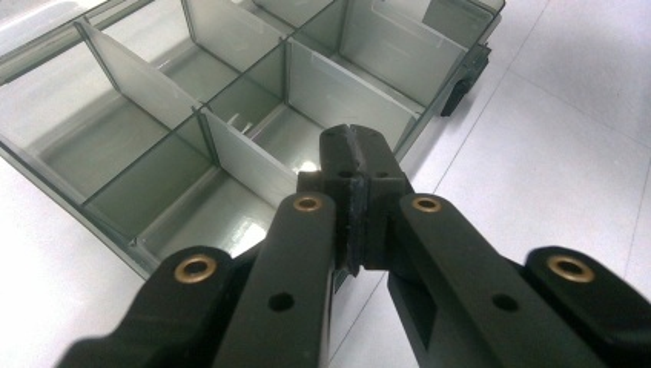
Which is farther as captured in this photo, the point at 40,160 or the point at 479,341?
the point at 40,160

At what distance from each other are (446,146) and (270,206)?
9.6 centimetres

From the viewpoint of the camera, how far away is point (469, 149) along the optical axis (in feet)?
0.573

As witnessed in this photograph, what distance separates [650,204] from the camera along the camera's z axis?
0.173 m

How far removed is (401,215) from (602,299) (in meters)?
0.036

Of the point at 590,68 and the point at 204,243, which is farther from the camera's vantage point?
the point at 590,68

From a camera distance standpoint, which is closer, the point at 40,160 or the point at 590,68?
the point at 40,160

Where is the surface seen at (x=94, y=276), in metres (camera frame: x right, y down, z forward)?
(-0.088, 0.035, 0.126)

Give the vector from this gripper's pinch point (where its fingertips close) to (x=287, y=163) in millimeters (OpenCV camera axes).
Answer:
(-22, -5, 49)

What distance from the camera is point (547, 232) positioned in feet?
0.519

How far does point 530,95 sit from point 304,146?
0.142m

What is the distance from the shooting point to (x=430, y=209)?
0.074 metres

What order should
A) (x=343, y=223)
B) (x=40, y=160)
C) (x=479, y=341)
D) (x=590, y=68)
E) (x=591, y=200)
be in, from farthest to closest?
(x=590, y=68)
(x=591, y=200)
(x=40, y=160)
(x=343, y=223)
(x=479, y=341)

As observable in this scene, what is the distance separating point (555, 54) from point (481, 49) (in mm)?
105

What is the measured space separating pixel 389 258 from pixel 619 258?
0.145 metres

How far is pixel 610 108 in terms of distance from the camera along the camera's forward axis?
202 millimetres

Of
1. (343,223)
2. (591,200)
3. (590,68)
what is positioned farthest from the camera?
(590,68)

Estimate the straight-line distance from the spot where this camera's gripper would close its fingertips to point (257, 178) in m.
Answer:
0.039

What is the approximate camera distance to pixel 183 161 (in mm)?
128

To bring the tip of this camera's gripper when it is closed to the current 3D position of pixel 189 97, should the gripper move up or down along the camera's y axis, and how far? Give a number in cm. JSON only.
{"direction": "up", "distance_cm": 2.6}

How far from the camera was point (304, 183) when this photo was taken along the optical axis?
91 mm

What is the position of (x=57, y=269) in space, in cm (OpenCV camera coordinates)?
(-10.2, 3.2, 12.6)

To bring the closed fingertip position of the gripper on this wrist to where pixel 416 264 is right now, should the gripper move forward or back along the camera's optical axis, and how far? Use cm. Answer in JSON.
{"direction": "back", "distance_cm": 4.2}

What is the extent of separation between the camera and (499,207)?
6.34 inches

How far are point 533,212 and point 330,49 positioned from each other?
0.437ft

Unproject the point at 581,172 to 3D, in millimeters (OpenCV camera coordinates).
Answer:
(137, -6, 177)

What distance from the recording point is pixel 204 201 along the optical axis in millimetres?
144
